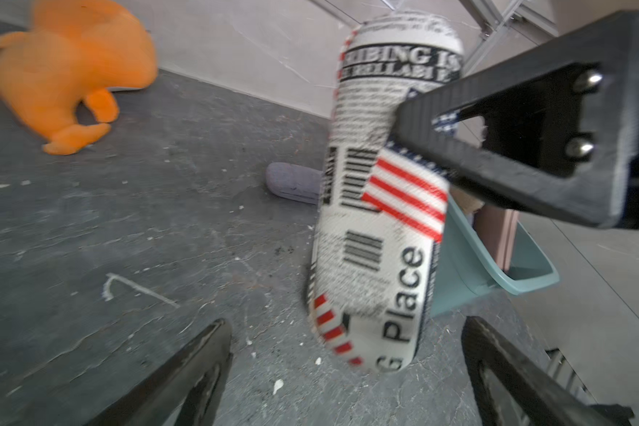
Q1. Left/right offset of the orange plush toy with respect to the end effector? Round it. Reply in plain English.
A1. Compared with the fingertips, the orange plush toy sits off to the side by 33 cm left.

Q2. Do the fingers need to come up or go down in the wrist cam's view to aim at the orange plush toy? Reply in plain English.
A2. To point straight at the orange plush toy, the robot's hand shifts in its camera picture up.

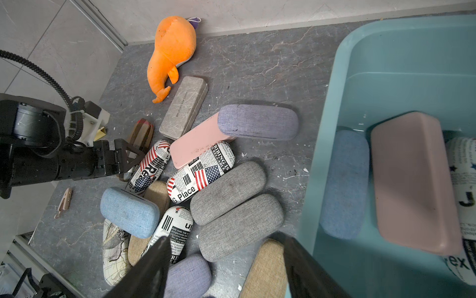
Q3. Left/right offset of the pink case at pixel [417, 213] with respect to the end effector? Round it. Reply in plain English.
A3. Compared with the fingertips, the pink case at pixel [417, 213] sits off to the side by 22 cm right.

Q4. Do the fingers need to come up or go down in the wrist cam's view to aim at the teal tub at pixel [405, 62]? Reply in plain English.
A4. To point straight at the teal tub, the robot's hand shifts in its camera picture up.

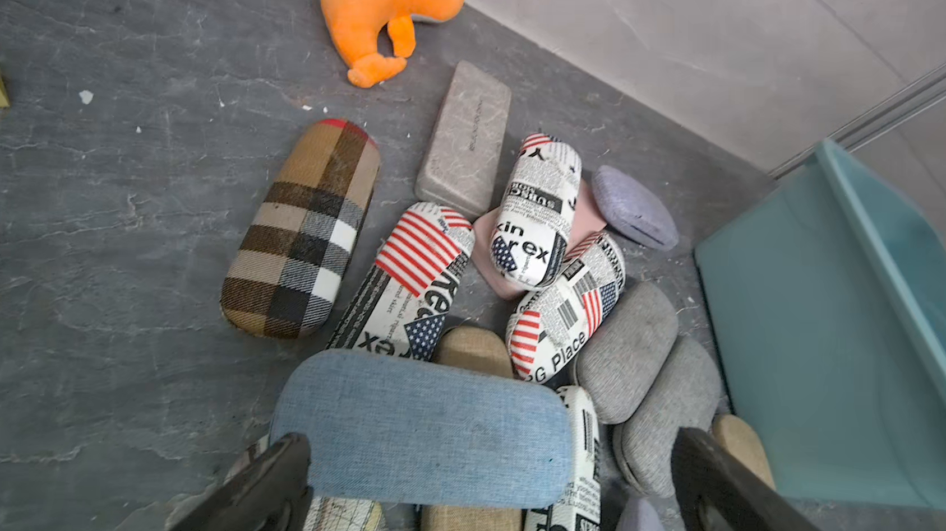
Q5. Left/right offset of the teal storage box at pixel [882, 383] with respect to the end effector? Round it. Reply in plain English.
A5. Compared with the fingertips, the teal storage box sits off to the side by 29 cm right.

